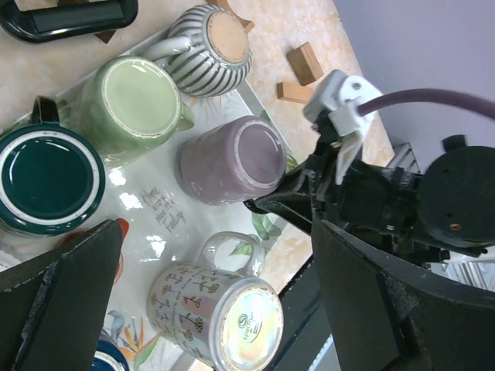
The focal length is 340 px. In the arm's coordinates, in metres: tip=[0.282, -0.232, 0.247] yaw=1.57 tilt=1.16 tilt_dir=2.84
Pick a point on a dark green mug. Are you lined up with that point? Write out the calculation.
Dark green mug: at (44, 171)
Going straight down, the gripper lands at: (88, 242)
Offset right in the image ~ -0.055 m
Offset up in the image ~ 0.046 m
Image right, in the arm's axes = (cos(yaw), sin(yaw)) = (cos(1.57), sin(1.57)) = (0.001, 1.000)
Image up, in the arm's axes = (-sin(yaw), cos(yaw)) = (-1.000, 0.001)
Move = offset right * image right + offset up * image up = -0.055 * (0.001, 1.000) + 0.046 * (-1.000, 0.001) = (-0.046, -0.055) m
Target = tip + move = (0.282, -0.232) + (-0.046, -0.055) = (0.236, -0.287) m
Distance to move = sqrt((-0.046)**2 + (-0.055)**2) = 0.072 m
Lined up (within 0.02 m)? 0.072 >= 0.02, so no
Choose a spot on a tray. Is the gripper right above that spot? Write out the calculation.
Tray: at (174, 222)
Going straight down, the gripper lands at: (88, 242)
Offset right in the image ~ 0.095 m
Offset up in the image ~ 0.024 m
Image right, in the arm's axes = (cos(yaw), sin(yaw)) = (cos(1.57), sin(1.57)) = (0.001, 1.000)
Image up, in the arm's axes = (-sin(yaw), cos(yaw)) = (-1.000, 0.001)
Move = offset right * image right + offset up * image up = 0.095 * (0.001, 1.000) + 0.024 * (-1.000, 0.001) = (-0.024, 0.095) m
Target = tip + move = (0.282, -0.232) + (-0.024, 0.095) = (0.258, -0.137) m
Distance to move = sqrt((-0.024)**2 + 0.095**2) = 0.098 m
Lined up (within 0.02 m)? 0.098 >= 0.02, so no
